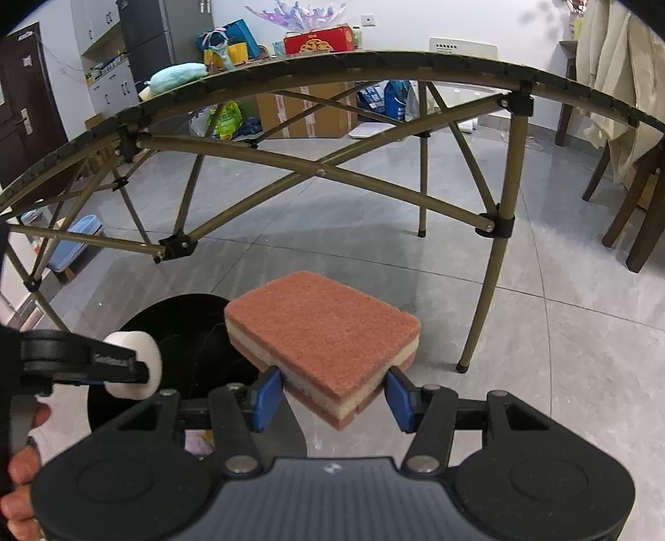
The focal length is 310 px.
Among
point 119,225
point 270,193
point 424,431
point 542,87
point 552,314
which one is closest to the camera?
point 424,431

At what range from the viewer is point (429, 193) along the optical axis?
1.02 meters

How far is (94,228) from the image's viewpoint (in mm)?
1018

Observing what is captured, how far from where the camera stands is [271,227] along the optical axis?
37.38 inches

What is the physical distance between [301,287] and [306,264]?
63.3cm

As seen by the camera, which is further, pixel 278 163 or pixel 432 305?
pixel 432 305

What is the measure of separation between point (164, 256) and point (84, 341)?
0.25 m

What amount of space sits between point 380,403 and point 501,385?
0.772ft

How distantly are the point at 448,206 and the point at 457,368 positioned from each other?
34.6cm

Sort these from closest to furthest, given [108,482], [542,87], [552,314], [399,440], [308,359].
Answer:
[108,482]
[308,359]
[542,87]
[399,440]
[552,314]

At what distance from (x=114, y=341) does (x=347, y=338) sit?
20.2 centimetres

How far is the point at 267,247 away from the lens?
2.870 feet

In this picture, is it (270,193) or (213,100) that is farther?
(270,193)

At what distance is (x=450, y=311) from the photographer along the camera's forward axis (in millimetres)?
645

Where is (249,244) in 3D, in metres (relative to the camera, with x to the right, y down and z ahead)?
(-0.257, -0.169, 0.899)

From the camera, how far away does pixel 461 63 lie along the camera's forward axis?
156 millimetres

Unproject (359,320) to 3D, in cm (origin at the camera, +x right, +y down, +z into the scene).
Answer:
(1.2, 1.0, 15.1)

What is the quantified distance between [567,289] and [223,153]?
2.691ft

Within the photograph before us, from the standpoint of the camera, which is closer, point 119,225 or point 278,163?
point 278,163

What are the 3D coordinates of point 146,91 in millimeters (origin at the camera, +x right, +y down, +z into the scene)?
(-296, -330, 336)

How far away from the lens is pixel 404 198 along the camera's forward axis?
299 mm

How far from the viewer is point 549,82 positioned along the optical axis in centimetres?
15.1

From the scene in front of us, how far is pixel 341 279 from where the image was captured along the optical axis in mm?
749
